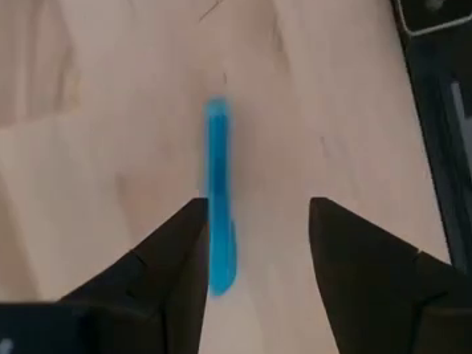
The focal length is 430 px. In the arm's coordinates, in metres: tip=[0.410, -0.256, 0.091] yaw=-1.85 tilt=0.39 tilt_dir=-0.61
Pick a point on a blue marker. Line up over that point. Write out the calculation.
Blue marker: pixel (219, 198)
Spot straight below the gripper: (220, 192)
Error right in the image: about 0.000 m
Error up in the image: about -0.002 m
Image right, in the arm's axes = (cos(yaw), sin(yaw)) = (cos(-1.85), sin(-1.85)) = (-0.276, -0.961)
Image up, in the arm's axes = (-sin(yaw), cos(yaw)) = (0.961, -0.276)
Move = error right * image right + error up * image up = 0.000 * (-0.276, -0.961) + (-0.002) * (0.961, -0.276) = (-0.002, 0.001) m
Target = tip + move = (0.410, -0.256) + (-0.002, 0.001) = (0.408, -0.255) m
Length of the move = sqrt((-0.002)^2 + 0.001^2) = 0.002 m
Already lined up (within 0.02 m)? 0.002 < 0.02, so yes
